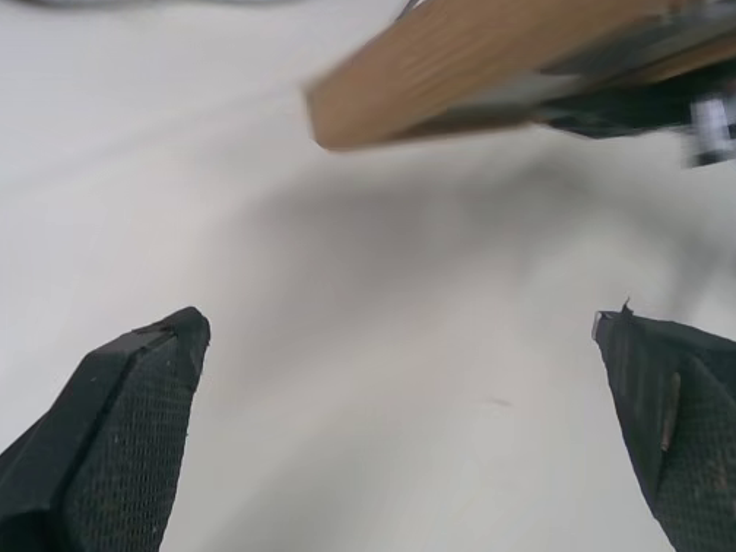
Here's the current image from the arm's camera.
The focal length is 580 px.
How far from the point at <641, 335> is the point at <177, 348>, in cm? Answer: about 7.2 cm
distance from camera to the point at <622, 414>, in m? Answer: about 0.094 m
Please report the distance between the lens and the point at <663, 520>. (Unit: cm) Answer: about 8.0 cm
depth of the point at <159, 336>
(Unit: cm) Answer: about 8.4 cm
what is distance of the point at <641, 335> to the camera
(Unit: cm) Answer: about 8.7 cm
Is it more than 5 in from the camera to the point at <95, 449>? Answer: no
